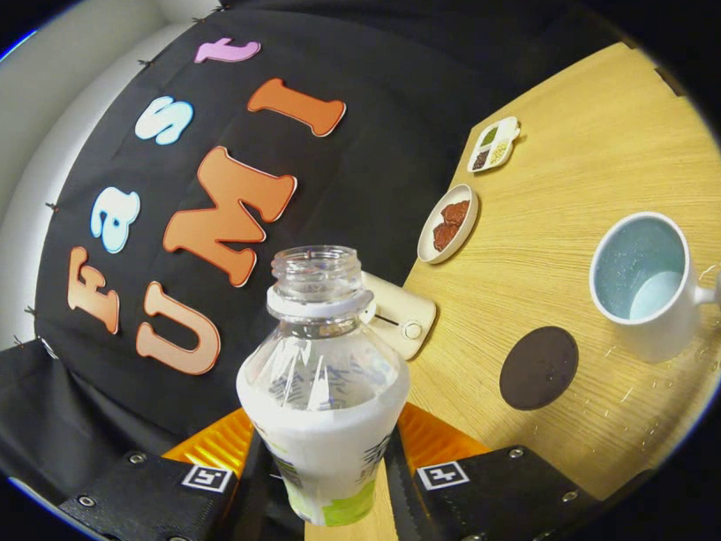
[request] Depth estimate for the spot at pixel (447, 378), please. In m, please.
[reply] 0.341m
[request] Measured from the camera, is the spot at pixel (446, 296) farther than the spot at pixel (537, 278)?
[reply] yes
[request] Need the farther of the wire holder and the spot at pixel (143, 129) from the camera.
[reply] no wire holder in view
